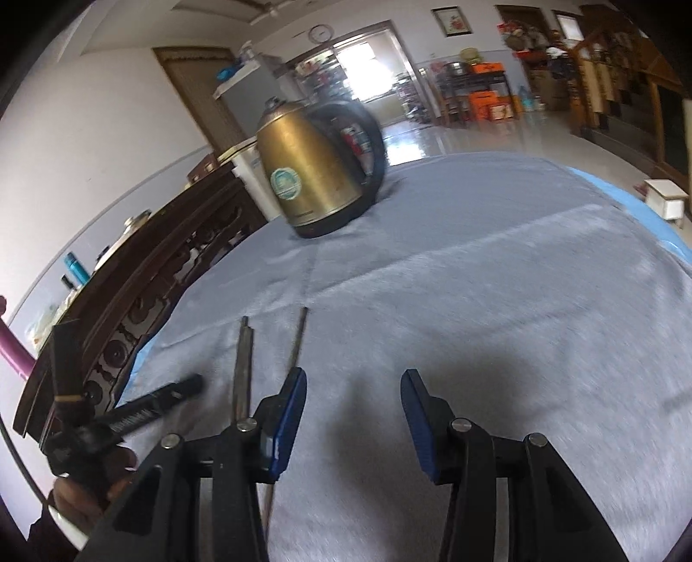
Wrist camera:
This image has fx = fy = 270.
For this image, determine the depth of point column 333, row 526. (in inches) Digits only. 4.8
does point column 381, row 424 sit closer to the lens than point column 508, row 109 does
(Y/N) Y
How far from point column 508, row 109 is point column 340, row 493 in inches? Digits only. 169.5
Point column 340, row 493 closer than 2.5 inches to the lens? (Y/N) N
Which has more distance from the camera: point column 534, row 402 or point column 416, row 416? point column 534, row 402
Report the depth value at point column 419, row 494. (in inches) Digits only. 4.7
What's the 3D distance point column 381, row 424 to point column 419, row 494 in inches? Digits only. 2.2
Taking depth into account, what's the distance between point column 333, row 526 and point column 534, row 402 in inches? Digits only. 5.7
